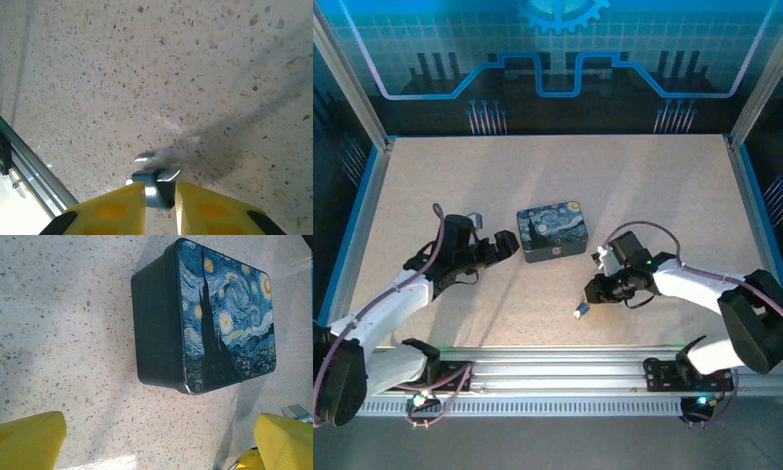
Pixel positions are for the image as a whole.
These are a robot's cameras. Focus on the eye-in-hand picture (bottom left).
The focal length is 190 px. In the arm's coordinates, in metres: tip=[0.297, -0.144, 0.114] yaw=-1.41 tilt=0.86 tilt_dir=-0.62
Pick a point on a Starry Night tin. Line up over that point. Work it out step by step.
Starry Night tin: pixel (225, 318)
Going straight down, the gripper lands at: (87, 397)
Gap right in the image ≈ 0.102 m
Gap up in the image ≈ 0.075 m
Image right, in the arm's axes = (cos(yaw), sin(yaw)) = (cos(-1.41), sin(-1.41)) = (0.160, -0.987)
Image up, in the arm's axes = (-sin(yaw), cos(yaw)) = (0.987, 0.160)
Move = gap right * image right + gap up * image up = 0.102 * (0.160, -0.987) + 0.075 * (0.987, 0.160) = (0.090, -0.089) m
New position = tip + move = (0.297, -0.144) + (0.090, -0.089) = (0.387, -0.233) m
Length of the move = sqrt(0.090^2 + (-0.089)^2) = 0.127 m
Already lined up (within 0.02 m)? 0.127 >= 0.02, so no
